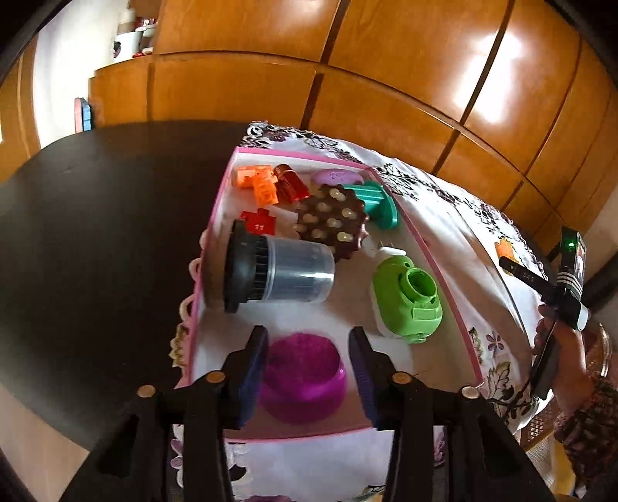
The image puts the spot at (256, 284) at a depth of 12.9 centimeters.
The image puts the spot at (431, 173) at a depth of 56.9 centimeters.
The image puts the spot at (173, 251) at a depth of 17.6 centimeters.
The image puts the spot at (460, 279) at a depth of 24.7 centimeters.
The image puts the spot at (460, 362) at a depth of 14.7 centimeters.
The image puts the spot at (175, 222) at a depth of 19.7 centimeters.
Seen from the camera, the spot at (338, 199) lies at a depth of 17.4 centimeters.
